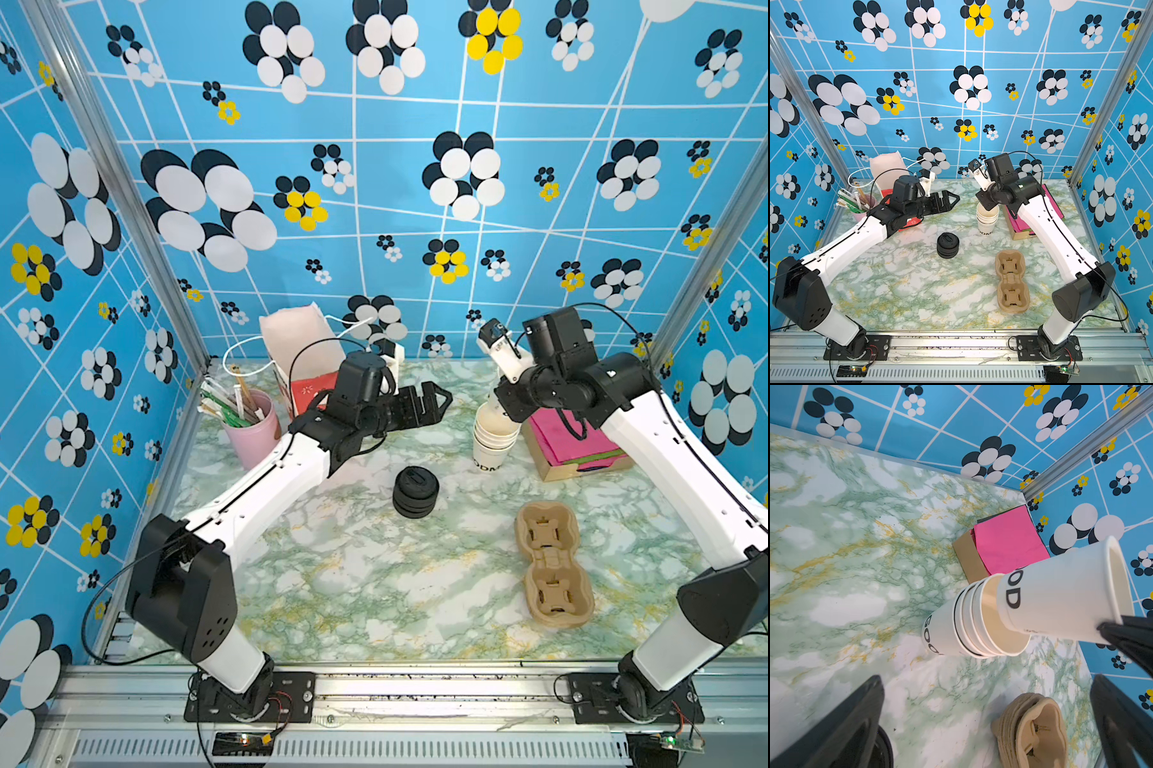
Question: How far does the arm still need to advance before the fingertips are even with the open-topped white paper cup at (1064, 598)? Tell me briefly.
Answer: Roughly 2.9 inches.

Question: L/R offset to the open-topped white paper cup at (1064, 598) from the tips? Answer in a sentence.
Answer: I'd say 2.5 inches to the right.

